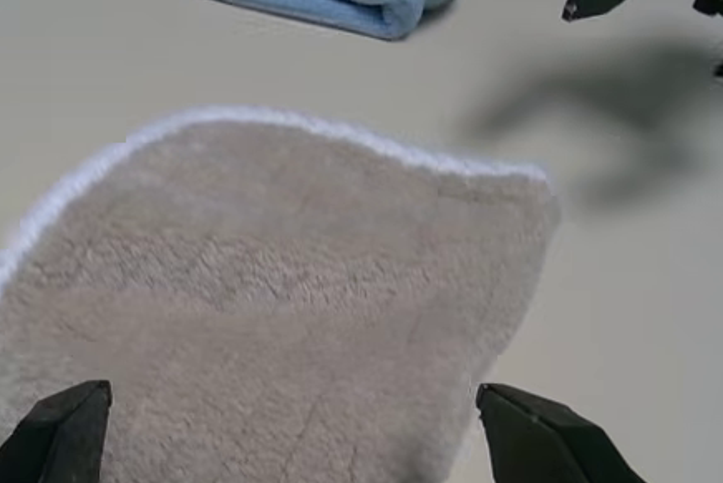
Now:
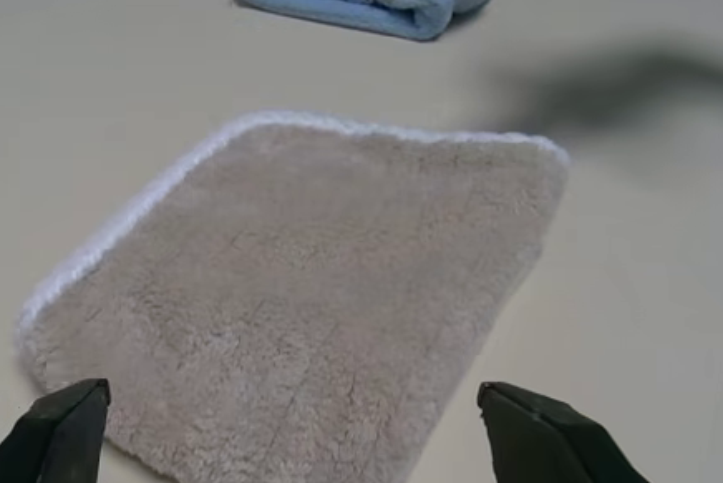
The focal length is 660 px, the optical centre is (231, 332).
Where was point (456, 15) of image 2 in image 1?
[426, 13]
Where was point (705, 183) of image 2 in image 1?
[684, 200]
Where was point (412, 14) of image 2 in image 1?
[380, 10]
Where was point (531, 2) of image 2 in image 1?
out of view
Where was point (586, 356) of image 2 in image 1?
[578, 397]
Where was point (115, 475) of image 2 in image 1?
out of view
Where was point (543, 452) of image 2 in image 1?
on the gripper
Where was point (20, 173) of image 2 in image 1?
out of view
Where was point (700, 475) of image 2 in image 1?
out of view
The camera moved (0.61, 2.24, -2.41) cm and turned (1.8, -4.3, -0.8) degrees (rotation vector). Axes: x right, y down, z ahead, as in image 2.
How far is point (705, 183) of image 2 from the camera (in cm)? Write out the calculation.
Match in image 1: (684, 200)
Lens distortion: small
Without the rotation = (684, 200) rotated by (-1.8, 4.3, 0.8) degrees = (760, 222)
Shift in x = 760 - 705 = 55 px
Pixels from centre = 760 - 231 = 529 px
Depth = (focal length × move right - pixels from centre × move ahead) / shift = (660 × 0.61 - 529 × (-2.41)) / 55 = (402.6 - (-1274.89)) / 55 = 1677.49 / 55 = 30.5 cm
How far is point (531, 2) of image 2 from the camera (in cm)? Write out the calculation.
Match in image 1: out of view, so can't triangulate
Estimated depth ≈ 45.3 cm
